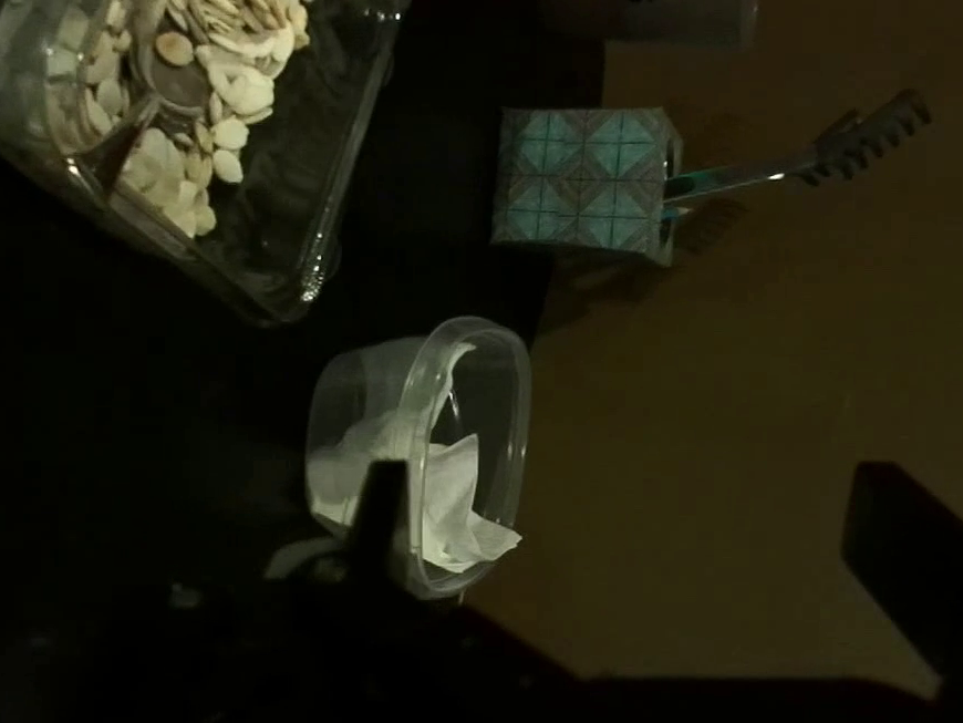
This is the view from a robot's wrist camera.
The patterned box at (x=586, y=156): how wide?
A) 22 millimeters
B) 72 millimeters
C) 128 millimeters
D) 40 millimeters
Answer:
C) 128 millimeters
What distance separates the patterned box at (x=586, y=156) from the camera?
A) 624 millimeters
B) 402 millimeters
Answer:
A) 624 millimeters
